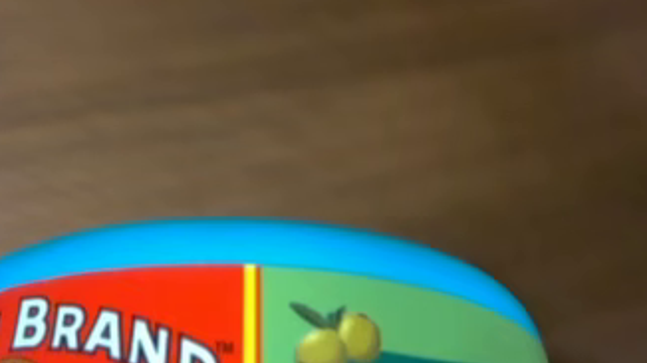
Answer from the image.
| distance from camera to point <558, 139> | 30.5 centimeters |
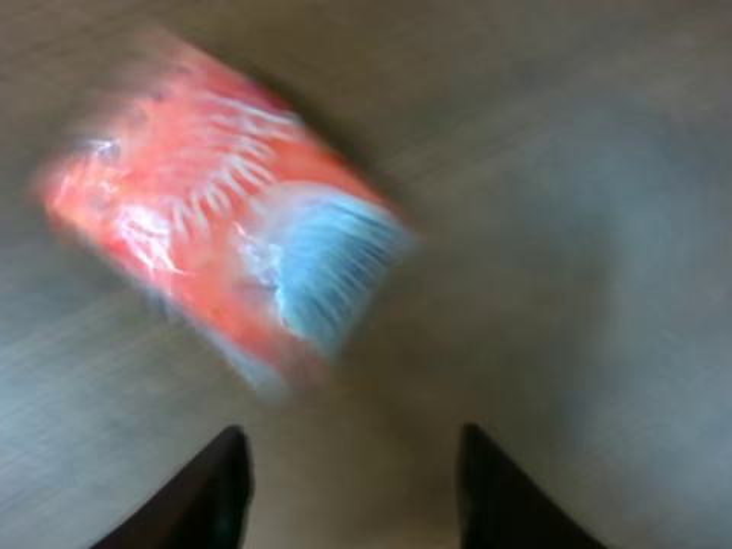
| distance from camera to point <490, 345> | 15.7 centimeters |
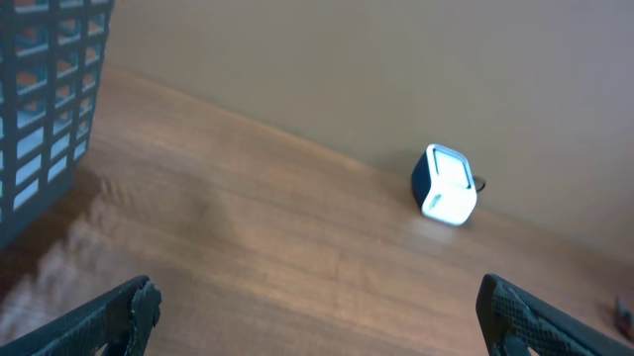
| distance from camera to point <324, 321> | 29.8 centimeters |
